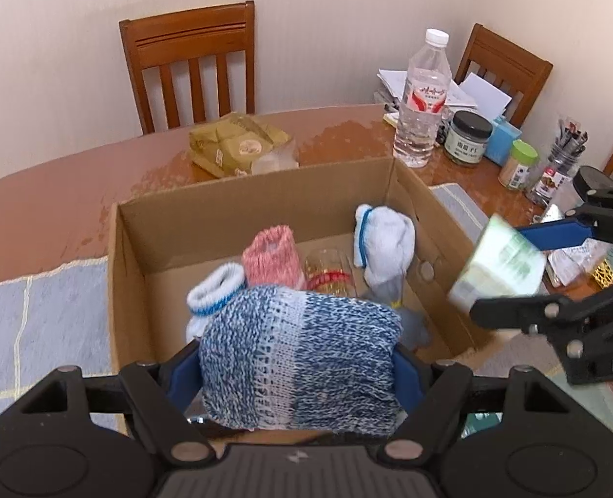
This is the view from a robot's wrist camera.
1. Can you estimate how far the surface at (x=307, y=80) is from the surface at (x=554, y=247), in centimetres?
Around 113.6 cm.
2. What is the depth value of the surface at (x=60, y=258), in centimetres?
Depth: 37.8 cm.
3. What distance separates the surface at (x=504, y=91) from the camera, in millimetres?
Approximately 1122 mm.
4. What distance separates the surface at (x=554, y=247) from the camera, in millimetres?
Roughly 190 mm.
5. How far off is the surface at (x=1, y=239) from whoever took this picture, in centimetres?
Somewhere near 38.7 cm.
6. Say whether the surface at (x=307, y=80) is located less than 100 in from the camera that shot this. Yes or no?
yes
